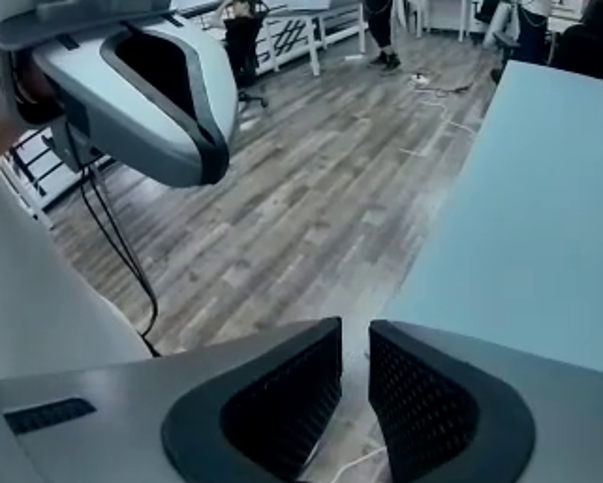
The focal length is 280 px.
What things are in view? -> There are two grippers, a pale blue tabletop, a wood-look floor, cables, white railings, furniture and people in the background.
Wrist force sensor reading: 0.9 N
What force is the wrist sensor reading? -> The wrist force sensor reads 0.9 N.
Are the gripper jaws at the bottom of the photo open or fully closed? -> Slightly open
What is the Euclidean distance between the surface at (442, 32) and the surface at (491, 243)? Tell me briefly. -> roughly 468 cm
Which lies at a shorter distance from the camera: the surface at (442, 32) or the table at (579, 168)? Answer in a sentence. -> I'd say the table at (579, 168).
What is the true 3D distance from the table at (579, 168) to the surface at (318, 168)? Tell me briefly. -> Best guess: 150 cm.
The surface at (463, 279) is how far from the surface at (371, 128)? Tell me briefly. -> Approximately 186 cm.
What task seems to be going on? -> No clear task; nothing is being gripped
